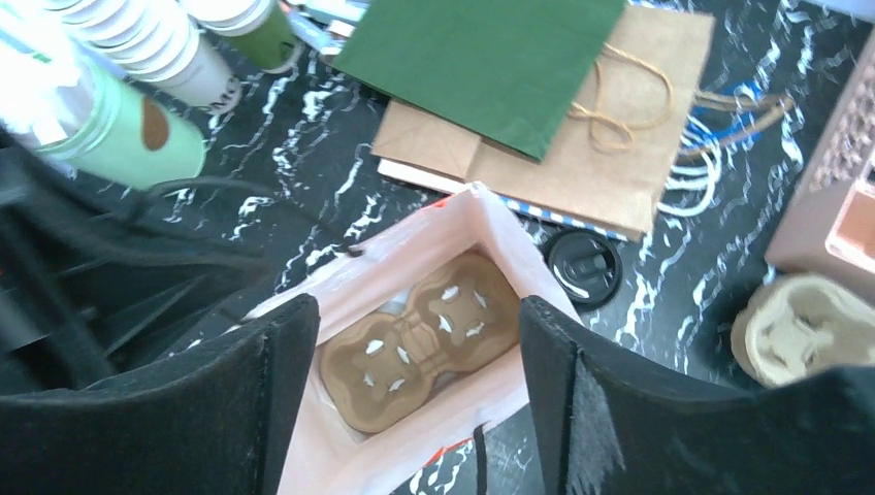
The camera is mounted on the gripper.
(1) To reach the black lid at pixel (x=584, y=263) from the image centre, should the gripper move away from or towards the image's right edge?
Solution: towards
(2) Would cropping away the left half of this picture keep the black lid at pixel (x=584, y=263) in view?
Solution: yes
